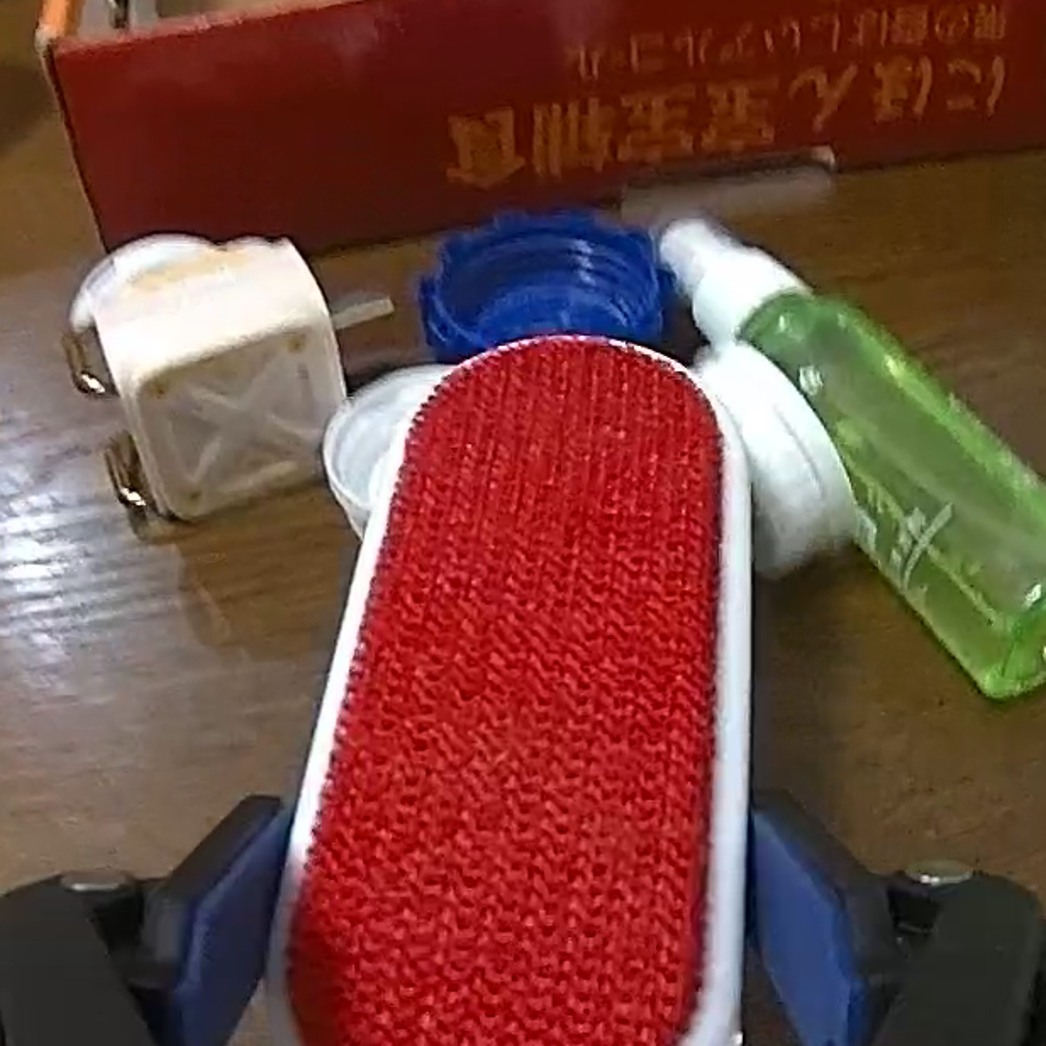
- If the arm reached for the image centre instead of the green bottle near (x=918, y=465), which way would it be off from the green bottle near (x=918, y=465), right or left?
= left
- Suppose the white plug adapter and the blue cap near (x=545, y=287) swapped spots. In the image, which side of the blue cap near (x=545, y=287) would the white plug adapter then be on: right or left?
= right
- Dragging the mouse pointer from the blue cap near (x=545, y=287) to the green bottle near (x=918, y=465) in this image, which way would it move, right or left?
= right
